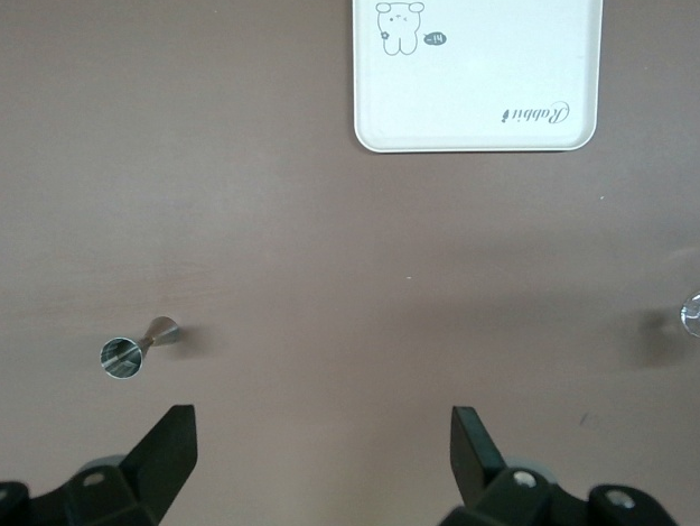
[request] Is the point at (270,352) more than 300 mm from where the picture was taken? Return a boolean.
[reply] True
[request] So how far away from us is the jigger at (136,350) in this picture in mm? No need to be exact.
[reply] 503 mm.
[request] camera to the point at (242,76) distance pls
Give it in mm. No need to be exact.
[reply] 553 mm.
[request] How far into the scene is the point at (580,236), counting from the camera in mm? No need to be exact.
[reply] 576 mm.
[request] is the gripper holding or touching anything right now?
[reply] no, its fingers are open with nothing between them.
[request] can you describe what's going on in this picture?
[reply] it's a view looking down at a plain grayish-brown surface, with two black gripper fingers poking in at the bottom. there's a white tray with rounded corners and a little cartoon animal drawing at the top, a shiny metal double-ended cup on the left, and part of something clear and round at the right edge.
